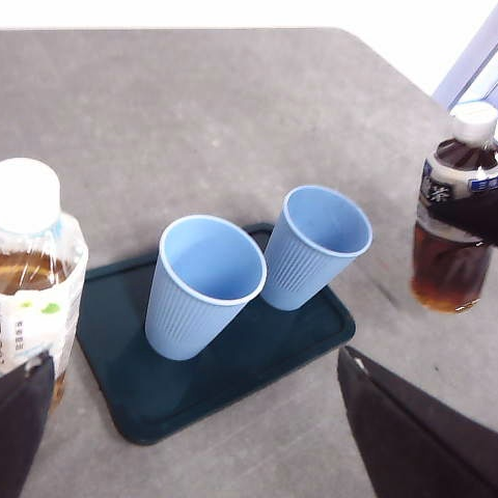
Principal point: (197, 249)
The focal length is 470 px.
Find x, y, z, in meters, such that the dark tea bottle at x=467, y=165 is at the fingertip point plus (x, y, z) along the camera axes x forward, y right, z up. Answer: [0.269, 0.222, 0.099]
